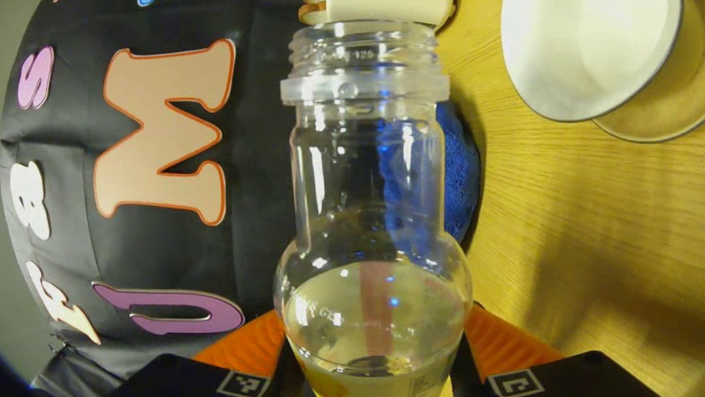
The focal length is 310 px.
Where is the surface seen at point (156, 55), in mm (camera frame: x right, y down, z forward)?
(-380, -292, 430)

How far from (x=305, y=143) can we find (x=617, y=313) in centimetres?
15.4

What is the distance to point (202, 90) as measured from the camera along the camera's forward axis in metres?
0.458

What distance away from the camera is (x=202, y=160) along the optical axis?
1.585 ft

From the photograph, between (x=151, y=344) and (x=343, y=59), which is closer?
(x=343, y=59)

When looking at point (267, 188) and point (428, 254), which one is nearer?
point (428, 254)

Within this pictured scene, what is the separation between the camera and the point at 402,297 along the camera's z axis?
81 mm

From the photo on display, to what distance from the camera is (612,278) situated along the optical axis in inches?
3.90

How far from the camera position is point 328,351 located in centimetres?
8.3

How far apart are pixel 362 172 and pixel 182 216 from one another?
0.530 m

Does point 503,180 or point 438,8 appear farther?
point 438,8

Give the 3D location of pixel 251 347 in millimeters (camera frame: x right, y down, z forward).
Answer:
(-38, 62, 96)

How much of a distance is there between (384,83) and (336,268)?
0.057m

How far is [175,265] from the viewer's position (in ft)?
1.694

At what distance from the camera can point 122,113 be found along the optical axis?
44.3 cm

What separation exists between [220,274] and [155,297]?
0.190 meters

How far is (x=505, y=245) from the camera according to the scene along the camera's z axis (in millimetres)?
206

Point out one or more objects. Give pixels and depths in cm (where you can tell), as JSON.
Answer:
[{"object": "bottle", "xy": [373, 225], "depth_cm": 8.1}, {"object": "open cup", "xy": [590, 13]}]
